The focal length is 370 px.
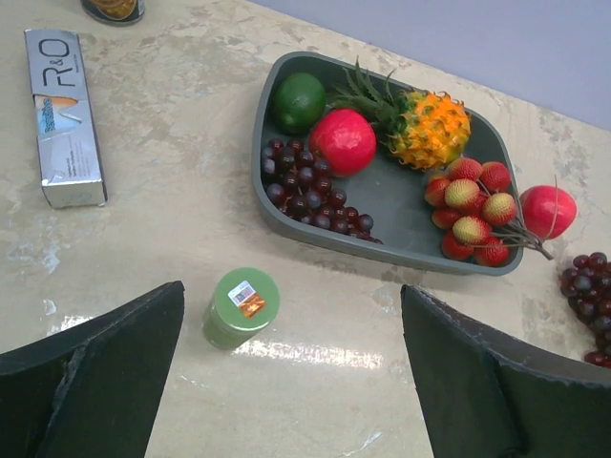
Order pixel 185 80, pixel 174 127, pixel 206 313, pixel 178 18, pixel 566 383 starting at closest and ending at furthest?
pixel 566 383, pixel 206 313, pixel 174 127, pixel 185 80, pixel 178 18

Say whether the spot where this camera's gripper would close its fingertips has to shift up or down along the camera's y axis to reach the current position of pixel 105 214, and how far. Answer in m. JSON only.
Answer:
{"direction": "up", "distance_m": 0.042}

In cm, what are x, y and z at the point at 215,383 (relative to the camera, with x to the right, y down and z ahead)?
(-8.9, 14.0, 34.2)

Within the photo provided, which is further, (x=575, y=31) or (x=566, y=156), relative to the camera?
(x=566, y=156)

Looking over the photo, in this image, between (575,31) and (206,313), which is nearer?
(206,313)

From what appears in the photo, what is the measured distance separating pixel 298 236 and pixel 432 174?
230 mm

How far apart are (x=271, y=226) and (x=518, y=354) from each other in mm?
346

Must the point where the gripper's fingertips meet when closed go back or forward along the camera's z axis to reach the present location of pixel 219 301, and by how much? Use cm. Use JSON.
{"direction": "forward", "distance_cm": 12.0}

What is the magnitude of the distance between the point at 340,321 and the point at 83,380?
343 mm

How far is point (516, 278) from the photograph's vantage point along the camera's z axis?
522mm

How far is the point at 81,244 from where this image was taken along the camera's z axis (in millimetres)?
351

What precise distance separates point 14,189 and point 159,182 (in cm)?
13.0

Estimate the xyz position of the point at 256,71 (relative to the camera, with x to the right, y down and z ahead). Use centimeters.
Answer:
(-7.6, -22.2, 51.1)

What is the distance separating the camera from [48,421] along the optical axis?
0.232 feet

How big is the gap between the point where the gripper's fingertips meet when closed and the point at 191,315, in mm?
243

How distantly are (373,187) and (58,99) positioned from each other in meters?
0.362

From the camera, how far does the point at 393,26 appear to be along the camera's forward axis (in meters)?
0.598

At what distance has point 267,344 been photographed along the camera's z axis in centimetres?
37.2

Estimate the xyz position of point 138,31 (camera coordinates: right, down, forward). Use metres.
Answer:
(-0.221, -0.256, 0.470)

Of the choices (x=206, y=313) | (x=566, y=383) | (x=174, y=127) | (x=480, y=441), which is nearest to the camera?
(x=566, y=383)

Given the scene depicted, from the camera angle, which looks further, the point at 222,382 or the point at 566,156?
the point at 566,156

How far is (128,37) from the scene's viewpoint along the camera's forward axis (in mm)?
462

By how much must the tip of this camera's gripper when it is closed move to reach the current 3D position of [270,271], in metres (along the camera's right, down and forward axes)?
(-0.036, 0.018, 0.256)

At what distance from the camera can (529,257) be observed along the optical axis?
54.8 cm

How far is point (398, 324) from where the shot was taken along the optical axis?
431 millimetres

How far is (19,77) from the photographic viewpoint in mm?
394

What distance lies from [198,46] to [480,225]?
429 mm
